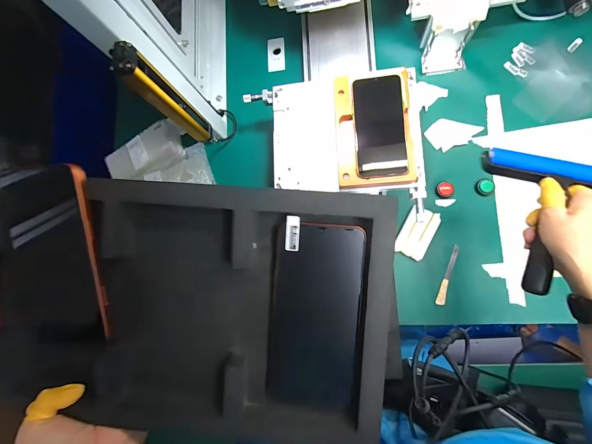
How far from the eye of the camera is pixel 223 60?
63.7cm

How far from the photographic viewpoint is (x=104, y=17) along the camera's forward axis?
0.310 m

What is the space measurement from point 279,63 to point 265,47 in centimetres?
4.8

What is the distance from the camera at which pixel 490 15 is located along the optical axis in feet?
1.711

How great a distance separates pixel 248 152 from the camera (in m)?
0.596

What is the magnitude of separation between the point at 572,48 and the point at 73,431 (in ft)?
2.918

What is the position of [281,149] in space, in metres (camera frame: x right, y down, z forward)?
(-0.025, -0.124, 0.487)

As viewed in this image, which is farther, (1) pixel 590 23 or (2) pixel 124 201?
(1) pixel 590 23

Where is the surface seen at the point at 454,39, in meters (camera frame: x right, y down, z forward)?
(0.302, -0.348, 0.544)

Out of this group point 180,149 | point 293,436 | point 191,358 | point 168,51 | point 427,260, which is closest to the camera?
point 293,436

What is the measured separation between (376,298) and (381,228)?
0.191 ft

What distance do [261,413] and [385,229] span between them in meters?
0.190

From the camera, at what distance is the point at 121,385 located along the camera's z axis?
10.33 inches

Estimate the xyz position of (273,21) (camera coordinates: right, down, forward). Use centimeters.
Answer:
(-4.9, -43.5, 61.8)

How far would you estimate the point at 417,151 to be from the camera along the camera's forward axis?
0.444m

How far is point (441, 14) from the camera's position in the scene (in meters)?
0.471

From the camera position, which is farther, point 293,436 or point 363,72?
point 363,72

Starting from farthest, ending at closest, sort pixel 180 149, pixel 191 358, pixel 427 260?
pixel 180 149
pixel 427 260
pixel 191 358

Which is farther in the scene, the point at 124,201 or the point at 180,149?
the point at 180,149

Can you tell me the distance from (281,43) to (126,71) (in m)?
0.411

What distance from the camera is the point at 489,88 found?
541 mm

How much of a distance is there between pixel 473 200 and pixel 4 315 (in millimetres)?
667

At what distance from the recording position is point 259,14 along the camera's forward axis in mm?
621
